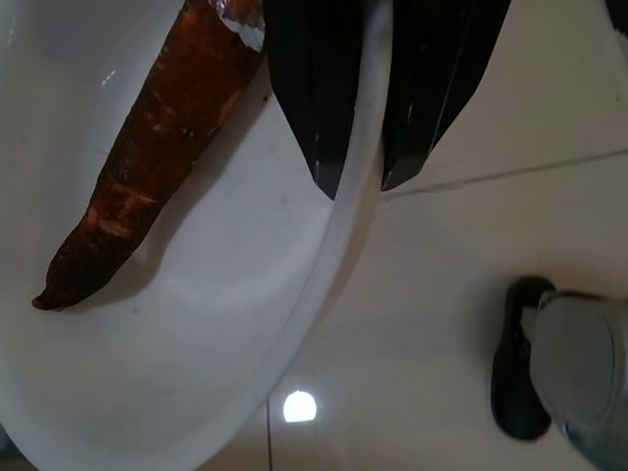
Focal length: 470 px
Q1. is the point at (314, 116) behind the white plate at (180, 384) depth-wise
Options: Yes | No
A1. No

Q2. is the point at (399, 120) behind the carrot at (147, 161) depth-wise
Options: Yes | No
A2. No

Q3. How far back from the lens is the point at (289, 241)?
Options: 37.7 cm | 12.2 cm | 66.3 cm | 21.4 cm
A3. 12.2 cm

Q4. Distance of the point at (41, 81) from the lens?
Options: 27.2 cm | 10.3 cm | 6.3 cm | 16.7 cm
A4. 16.7 cm

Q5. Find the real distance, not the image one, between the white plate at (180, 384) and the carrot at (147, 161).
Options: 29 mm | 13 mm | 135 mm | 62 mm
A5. 62 mm

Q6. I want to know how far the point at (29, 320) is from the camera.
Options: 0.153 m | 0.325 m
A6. 0.153 m

